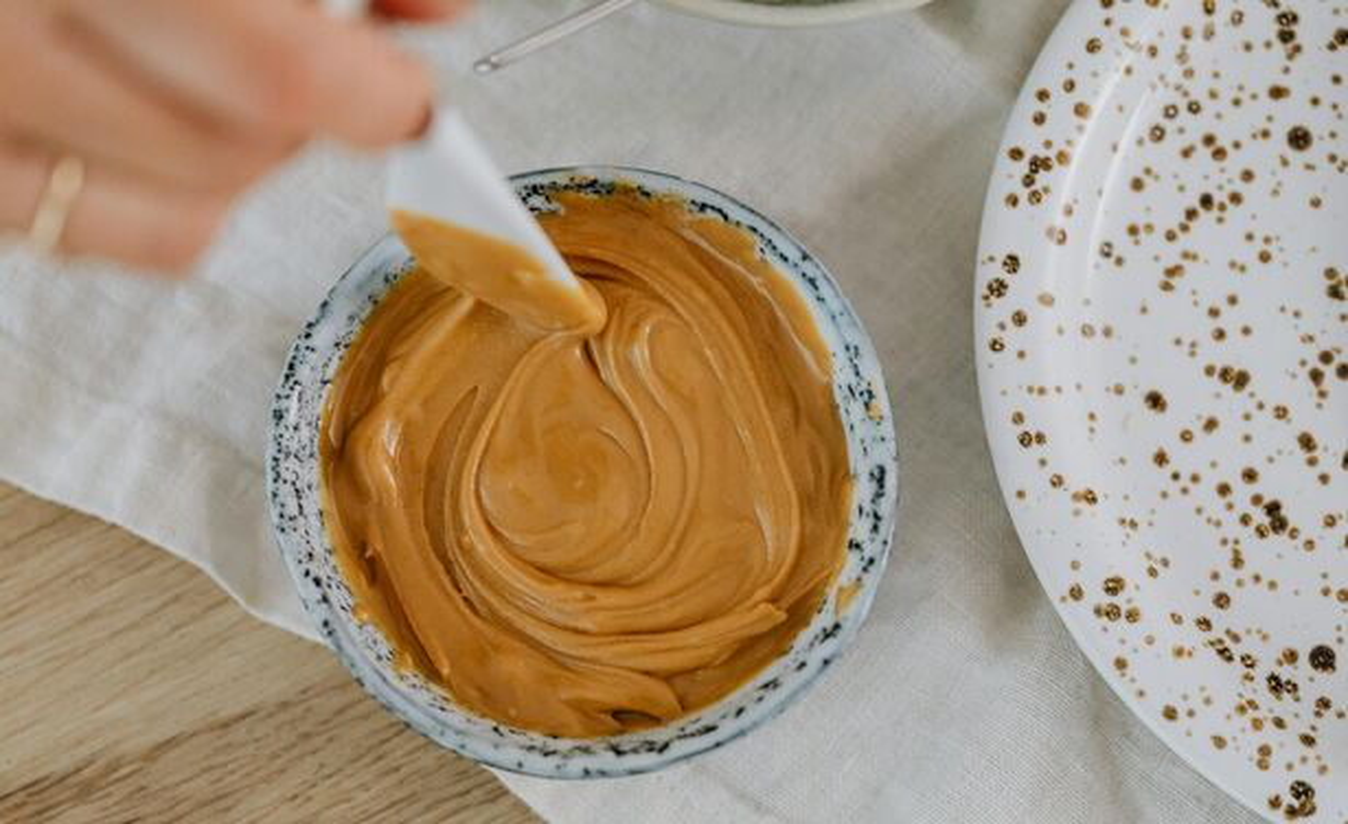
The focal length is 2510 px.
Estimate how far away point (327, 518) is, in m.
0.527
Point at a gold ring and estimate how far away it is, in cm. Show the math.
Position in the image: (55, 204)
Edge pixels: (38, 253), (73, 156)
Apparent size = sqrt((73 - 38)**2 + (253 - 156)**2) = 103 px
Actual size ~ 1.7 cm
Distance = focal length * actual size / apparent size = 2510 * 1.7 / 103 = 41.4 cm
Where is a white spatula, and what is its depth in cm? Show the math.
Position in the image: (481, 229)
Edge pixels: (402, 147), (575, 327)
Apparent size = sqrt((575 - 402)**2 + (327 - 147)**2) = 250 px
Actual size ~ 4.7 cm
Distance = focal length * actual size / apparent size = 2510 * 4.7 / 250 = 47.2 cm
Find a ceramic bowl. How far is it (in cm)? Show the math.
Position in the image: (522, 741)
Edge pixels: (277, 531), (895, 483)
Apparent size = sqrt((895 - 277)**2 + (531 - 483)**2) = 620 px
Actual size ~ 12.7 cm
Distance = focal length * actual size / apparent size = 2510 * 12.7 / 620 = 51.4 cm
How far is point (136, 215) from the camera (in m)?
0.407
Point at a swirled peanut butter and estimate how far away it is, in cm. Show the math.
Position in the image: (592, 478)
Edge pixels: (360, 614), (820, 342)
Apparent size = sqrt((820 - 360)**2 + (614 - 342)**2) = 534 px
Actual size ~ 11.2 cm
Distance = focal length * actual size / apparent size = 2510 * 11.2 / 534 = 52.6 cm
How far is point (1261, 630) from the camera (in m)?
0.534
